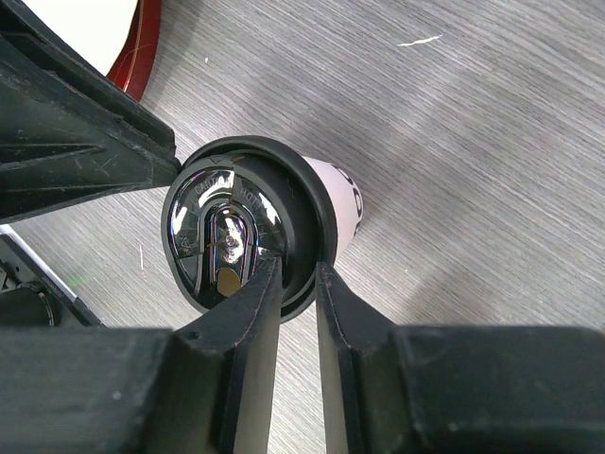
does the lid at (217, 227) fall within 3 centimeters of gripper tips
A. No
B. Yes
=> A
